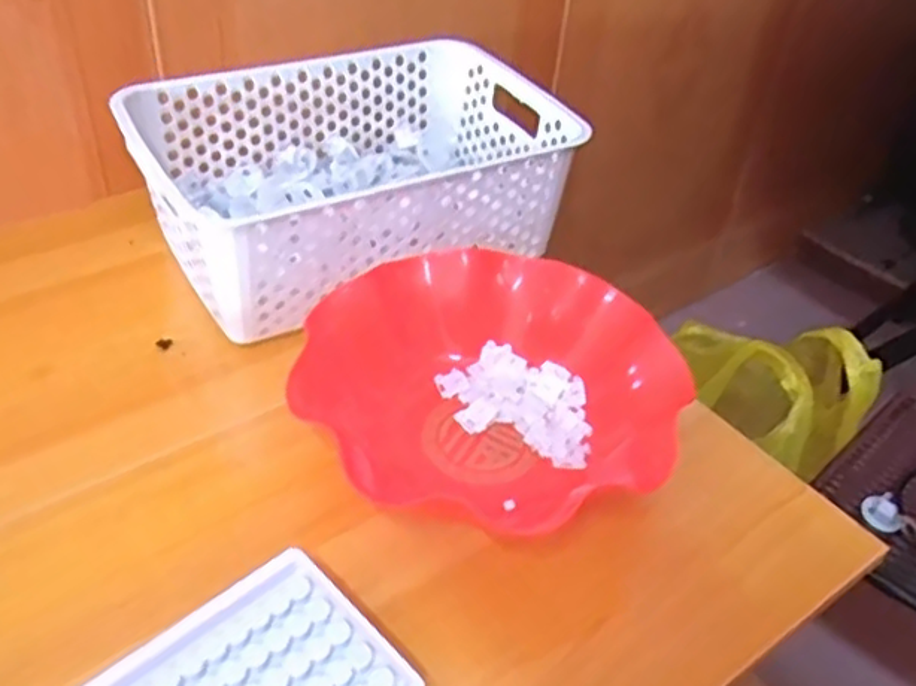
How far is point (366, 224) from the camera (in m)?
0.613
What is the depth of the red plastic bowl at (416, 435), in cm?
54.3
